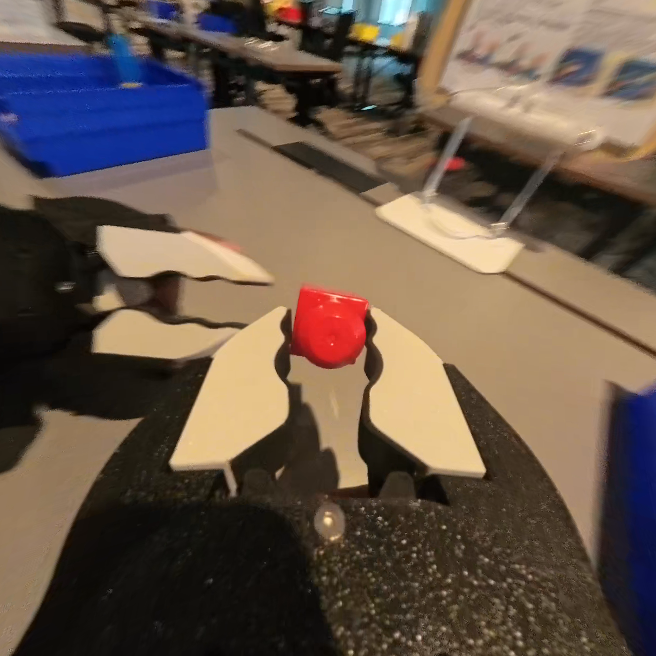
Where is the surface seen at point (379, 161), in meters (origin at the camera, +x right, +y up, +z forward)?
(0.549, 1.795, 2.961)

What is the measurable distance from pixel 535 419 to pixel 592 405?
7.7 cm

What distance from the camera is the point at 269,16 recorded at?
13.320 ft

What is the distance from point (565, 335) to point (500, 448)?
0.391m

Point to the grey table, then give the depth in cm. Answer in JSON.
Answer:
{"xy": [443, 337], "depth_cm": 31.7}

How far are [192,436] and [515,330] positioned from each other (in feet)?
1.259

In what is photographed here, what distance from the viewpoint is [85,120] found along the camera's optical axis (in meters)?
0.393

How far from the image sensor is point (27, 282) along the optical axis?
14.0 centimetres

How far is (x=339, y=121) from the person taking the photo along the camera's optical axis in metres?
3.730

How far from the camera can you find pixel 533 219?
2.549m

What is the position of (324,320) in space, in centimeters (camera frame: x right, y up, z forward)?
(-0.1, 0.3, 10.6)

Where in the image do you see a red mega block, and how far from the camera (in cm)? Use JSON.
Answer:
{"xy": [328, 326], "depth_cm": 10.6}

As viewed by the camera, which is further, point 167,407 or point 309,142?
point 309,142

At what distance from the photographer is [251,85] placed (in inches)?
124.53

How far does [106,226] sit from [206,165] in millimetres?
452

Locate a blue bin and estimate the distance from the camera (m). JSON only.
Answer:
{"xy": [106, 117], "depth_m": 0.410}

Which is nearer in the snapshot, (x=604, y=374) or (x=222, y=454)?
(x=222, y=454)

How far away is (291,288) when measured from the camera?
0.333 metres

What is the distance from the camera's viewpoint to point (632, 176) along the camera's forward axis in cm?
122.1

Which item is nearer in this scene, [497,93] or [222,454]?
[222,454]

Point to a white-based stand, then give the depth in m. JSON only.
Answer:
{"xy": [451, 237], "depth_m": 0.461}
